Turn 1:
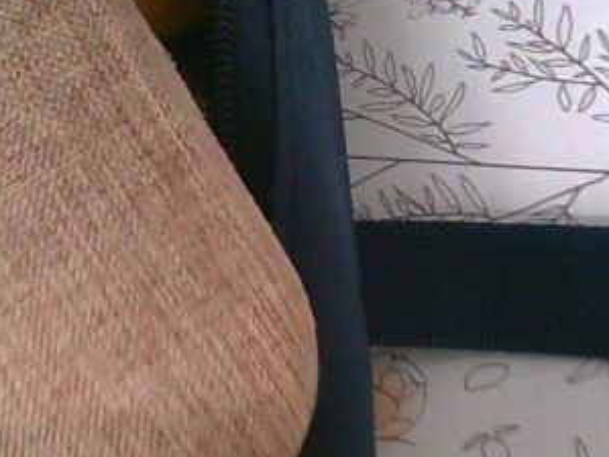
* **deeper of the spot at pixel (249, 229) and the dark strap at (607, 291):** dark strap at (607, 291)
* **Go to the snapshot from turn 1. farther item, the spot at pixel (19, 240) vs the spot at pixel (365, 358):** spot at pixel (365, 358)
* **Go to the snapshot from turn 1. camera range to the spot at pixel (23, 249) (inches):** 3
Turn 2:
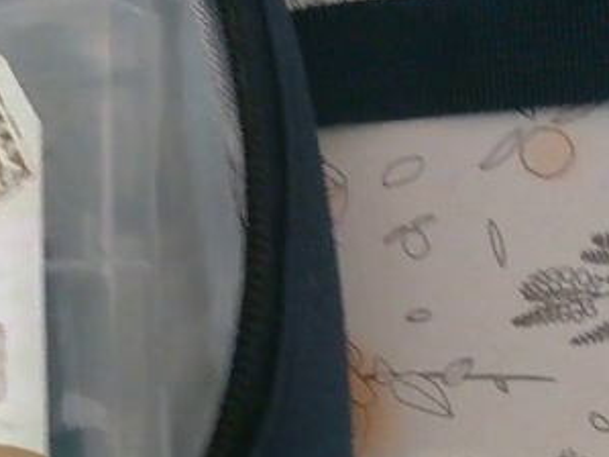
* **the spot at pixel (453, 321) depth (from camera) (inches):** 6
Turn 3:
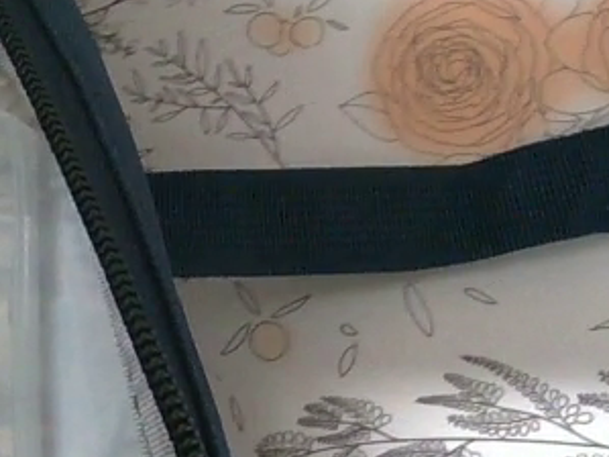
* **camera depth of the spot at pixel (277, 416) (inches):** 7
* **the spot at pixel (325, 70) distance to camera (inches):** 8
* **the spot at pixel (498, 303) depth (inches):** 7
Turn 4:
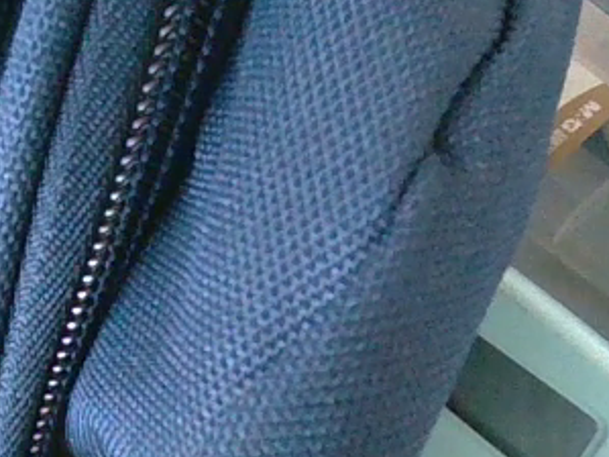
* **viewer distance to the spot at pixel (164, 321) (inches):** 3
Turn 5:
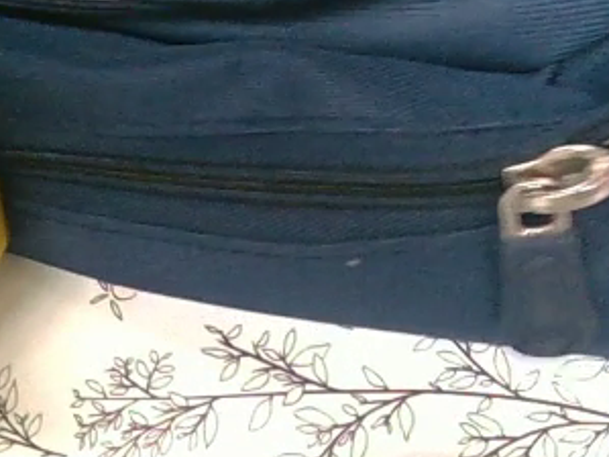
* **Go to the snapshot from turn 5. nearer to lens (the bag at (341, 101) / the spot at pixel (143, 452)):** bag at (341, 101)
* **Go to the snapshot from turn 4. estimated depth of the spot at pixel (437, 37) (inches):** 3
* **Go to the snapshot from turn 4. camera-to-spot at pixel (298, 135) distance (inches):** 3
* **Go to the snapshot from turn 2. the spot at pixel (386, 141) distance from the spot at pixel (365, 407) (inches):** 2
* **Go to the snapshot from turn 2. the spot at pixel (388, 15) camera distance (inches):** 6
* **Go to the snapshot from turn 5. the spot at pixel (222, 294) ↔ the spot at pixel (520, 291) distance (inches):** 2
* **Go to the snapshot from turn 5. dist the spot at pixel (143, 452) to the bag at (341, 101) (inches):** 3
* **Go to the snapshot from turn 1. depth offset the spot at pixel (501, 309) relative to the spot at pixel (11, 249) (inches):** 3
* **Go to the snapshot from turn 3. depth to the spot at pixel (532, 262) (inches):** 7
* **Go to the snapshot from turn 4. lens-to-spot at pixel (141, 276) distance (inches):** 3
